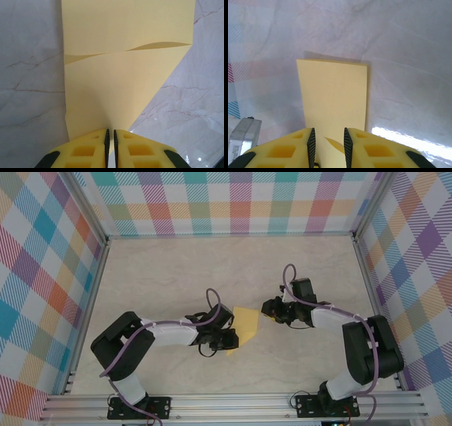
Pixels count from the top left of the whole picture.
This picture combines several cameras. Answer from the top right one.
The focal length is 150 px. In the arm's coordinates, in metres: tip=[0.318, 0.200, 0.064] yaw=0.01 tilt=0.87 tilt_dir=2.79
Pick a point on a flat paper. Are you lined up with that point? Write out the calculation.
Flat paper: at (333, 93)
Going straight down, the gripper lands at: (378, 110)
Gap right in the picture: about -0.057 m
Gap up in the picture: about 0.003 m
Picture right, in the arm's axes = (cos(yaw), sin(yaw)) = (cos(0.01), sin(0.01)) = (1.000, 0.010)
Picture up, in the arm's axes = (-sin(yaw), cos(yaw)) = (-0.010, 1.000)
Move = gap right * picture right + gap up * picture up = -0.057 * (1.000, 0.010) + 0.003 * (-0.010, 1.000) = (-0.057, 0.002) m
Goal = tip + move = (0.318, 0.200) + (-0.057, 0.002) = (0.261, 0.202) m
Length of the move = sqrt((-0.057)^2 + 0.002^2) = 0.057 m
Lined up (within 0.02 m)? 0.057 >= 0.02, so no
